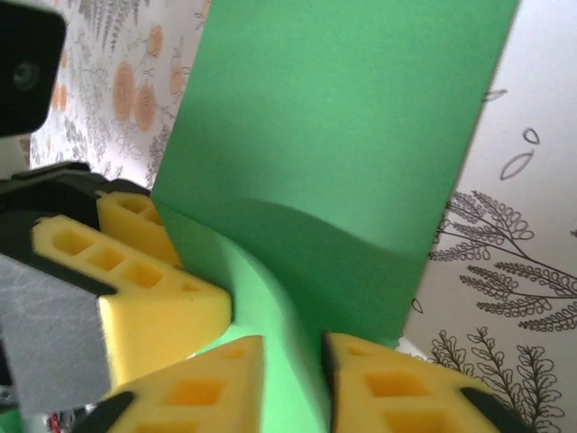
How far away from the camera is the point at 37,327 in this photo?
9.6cm

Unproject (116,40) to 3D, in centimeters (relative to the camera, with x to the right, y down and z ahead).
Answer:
(-12.5, -12.6, 24.9)

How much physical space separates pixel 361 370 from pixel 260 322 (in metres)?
0.043

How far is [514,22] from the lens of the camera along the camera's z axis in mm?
77

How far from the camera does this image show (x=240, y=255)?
11.5 centimetres

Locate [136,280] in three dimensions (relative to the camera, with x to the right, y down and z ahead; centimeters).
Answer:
(-4.8, 2.0, 10.9)

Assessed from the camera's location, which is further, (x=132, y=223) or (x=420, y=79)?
(x=132, y=223)

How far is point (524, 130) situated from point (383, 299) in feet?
0.185

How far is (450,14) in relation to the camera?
0.087m

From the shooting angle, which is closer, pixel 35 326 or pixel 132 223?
pixel 35 326

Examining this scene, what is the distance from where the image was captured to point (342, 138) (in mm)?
111

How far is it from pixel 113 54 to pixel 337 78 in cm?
21.9

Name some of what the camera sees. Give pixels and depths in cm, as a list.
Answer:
- sheet [343, 135]: 11.1 cm

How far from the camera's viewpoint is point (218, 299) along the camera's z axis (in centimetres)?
11.1

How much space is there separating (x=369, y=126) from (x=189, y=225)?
0.247ft

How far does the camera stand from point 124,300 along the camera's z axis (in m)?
0.093

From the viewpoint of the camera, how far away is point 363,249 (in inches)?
4.22

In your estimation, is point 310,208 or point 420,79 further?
point 310,208
